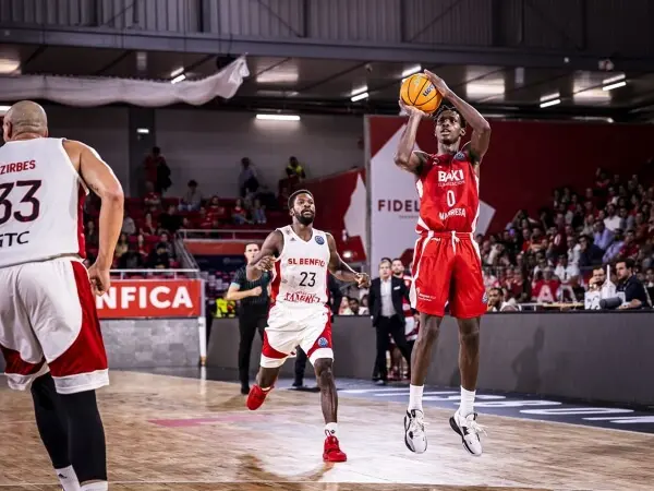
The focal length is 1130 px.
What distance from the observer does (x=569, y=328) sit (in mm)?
13375

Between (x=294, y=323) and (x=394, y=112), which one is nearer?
(x=294, y=323)

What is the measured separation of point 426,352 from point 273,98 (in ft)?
85.7

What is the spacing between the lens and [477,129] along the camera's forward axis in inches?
305

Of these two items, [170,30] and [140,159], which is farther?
[140,159]

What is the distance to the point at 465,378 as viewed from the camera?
311 inches

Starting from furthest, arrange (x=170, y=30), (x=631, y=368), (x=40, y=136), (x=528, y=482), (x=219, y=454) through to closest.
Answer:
(x=170, y=30) > (x=631, y=368) > (x=219, y=454) > (x=528, y=482) > (x=40, y=136)

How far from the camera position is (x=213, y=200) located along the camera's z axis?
33875mm

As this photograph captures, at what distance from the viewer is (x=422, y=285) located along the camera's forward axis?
25.6 ft

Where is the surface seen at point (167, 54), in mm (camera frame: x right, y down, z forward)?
(-3590, -4300, 25344)

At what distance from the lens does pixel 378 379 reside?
17016 mm

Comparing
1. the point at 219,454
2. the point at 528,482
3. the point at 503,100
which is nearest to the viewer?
the point at 528,482

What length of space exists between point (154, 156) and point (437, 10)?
11.7 meters

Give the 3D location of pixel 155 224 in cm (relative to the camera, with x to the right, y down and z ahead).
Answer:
(-482, -60, 3166)

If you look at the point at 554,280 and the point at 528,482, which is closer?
the point at 528,482

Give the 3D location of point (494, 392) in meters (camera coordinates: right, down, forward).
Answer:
(2.16, 1.90, 14.58)

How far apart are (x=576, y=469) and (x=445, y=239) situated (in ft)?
5.78

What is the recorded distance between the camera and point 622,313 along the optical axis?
1248cm

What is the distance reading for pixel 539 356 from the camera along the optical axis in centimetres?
1402

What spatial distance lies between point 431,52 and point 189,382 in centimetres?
1124

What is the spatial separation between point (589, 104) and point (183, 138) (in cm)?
1261

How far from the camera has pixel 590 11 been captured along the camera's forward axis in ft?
86.7

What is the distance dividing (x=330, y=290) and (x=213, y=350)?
21.4 ft
